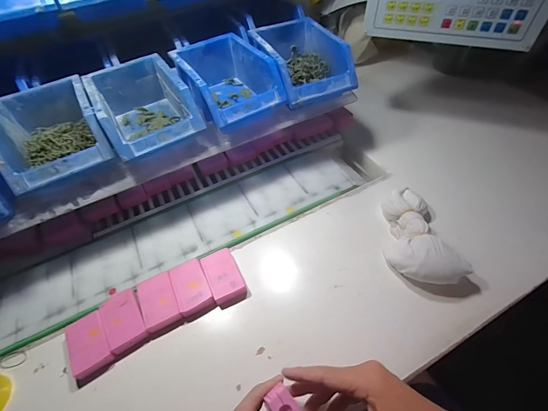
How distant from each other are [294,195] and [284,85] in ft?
0.577

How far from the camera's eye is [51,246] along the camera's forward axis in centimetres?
46.2

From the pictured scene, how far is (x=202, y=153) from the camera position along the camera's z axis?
1.427 feet

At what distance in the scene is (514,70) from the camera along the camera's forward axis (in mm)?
626

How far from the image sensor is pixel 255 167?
55.9 centimetres

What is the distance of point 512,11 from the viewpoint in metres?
0.411

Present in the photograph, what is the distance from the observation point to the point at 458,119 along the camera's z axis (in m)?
0.652

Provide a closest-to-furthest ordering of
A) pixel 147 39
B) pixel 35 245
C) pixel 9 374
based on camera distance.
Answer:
pixel 9 374 < pixel 35 245 < pixel 147 39

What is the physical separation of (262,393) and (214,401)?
18.7 centimetres

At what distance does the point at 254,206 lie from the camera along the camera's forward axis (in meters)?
0.489

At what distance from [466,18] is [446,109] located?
255mm

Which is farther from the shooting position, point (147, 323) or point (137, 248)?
point (137, 248)

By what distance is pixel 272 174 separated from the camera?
533 millimetres

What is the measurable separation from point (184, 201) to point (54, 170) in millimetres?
195

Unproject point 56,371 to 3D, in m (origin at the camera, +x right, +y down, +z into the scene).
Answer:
(-0.267, 0.204, 0.353)

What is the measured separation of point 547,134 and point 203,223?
690 mm

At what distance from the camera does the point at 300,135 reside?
598mm

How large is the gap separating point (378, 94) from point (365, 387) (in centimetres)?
64.8

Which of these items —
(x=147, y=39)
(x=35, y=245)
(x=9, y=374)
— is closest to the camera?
(x=9, y=374)

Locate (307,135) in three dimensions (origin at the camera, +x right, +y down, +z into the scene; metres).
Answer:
(0.070, -0.146, 0.603)

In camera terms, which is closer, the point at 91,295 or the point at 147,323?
the point at 147,323

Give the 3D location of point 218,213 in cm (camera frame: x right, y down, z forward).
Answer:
(-9.4, 1.3, 48.6)

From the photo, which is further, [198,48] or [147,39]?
[147,39]
